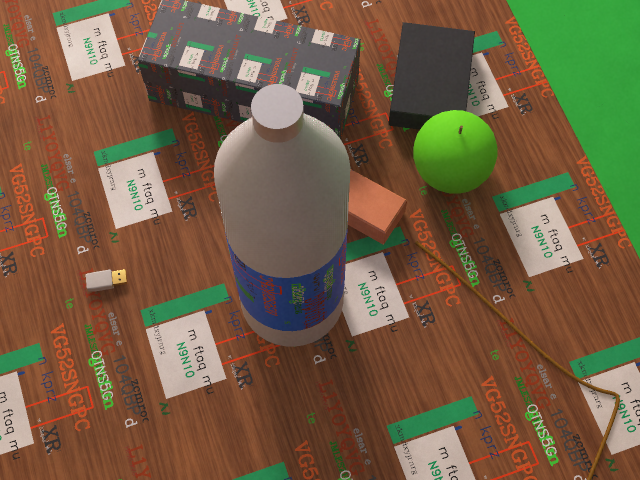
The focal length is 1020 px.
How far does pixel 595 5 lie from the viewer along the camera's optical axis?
1.936m

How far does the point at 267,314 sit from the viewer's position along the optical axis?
790mm

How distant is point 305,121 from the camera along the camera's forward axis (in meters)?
0.614

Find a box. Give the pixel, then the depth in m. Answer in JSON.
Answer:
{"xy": [430, 73], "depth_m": 0.930}

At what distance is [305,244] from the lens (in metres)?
0.665

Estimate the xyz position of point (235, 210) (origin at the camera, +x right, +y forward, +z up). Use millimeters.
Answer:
(-53, 643, 19)

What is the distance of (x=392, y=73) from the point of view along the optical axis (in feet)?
3.153

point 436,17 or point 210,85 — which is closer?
point 210,85

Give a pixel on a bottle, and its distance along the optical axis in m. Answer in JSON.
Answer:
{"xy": [285, 217], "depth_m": 0.633}

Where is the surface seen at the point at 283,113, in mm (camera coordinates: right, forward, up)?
(-21, 584, 72)

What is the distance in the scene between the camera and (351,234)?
0.894 meters

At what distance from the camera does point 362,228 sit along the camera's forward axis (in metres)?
0.885

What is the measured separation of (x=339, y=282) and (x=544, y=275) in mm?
202

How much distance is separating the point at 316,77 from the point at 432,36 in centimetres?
13.5

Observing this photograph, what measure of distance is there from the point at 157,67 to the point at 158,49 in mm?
16

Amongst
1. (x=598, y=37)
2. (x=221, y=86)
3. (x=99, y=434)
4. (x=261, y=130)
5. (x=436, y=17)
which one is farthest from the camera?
(x=598, y=37)

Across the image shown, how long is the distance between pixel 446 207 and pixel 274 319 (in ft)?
0.671

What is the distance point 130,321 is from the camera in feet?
2.830

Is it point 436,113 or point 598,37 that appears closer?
point 436,113
